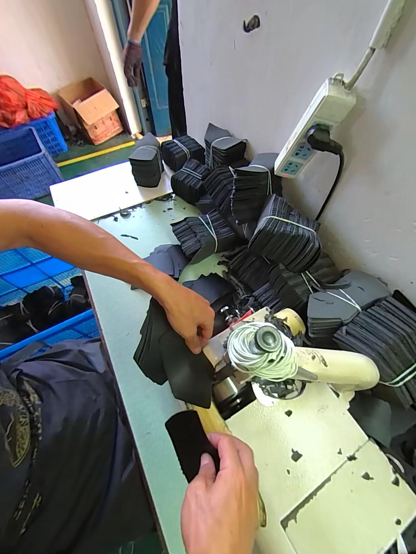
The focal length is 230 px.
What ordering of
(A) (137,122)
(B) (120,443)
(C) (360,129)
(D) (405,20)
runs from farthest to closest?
(A) (137,122) → (B) (120,443) → (C) (360,129) → (D) (405,20)

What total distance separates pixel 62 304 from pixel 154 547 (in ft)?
4.058

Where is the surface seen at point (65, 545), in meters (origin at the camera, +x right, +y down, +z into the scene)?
(-0.216, 0.407, 0.343)

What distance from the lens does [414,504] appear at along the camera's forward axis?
12.19 inches

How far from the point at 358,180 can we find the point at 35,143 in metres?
2.613

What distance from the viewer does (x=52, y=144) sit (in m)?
2.166

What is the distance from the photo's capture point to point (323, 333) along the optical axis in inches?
16.38

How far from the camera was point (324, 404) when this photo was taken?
1.202ft

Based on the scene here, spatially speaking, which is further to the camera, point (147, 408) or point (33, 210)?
point (147, 408)

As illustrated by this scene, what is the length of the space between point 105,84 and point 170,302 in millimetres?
2773

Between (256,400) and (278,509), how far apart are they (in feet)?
0.419

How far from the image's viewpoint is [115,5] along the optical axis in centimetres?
170.1

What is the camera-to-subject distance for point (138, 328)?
565mm

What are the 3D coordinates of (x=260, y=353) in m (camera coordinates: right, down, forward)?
(0.052, 0.074, 0.221)

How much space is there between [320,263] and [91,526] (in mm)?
620

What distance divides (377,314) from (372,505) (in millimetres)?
265

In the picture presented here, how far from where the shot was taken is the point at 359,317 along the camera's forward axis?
385mm

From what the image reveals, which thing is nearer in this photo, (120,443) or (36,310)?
(120,443)

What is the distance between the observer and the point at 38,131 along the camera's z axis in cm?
200.8

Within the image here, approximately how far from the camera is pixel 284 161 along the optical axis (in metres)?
0.457

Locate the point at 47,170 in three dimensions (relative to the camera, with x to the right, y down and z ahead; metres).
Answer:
(-1.309, -0.872, 1.844)

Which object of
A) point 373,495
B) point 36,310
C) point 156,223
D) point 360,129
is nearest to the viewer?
point 373,495

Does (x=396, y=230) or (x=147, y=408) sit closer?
(x=396, y=230)
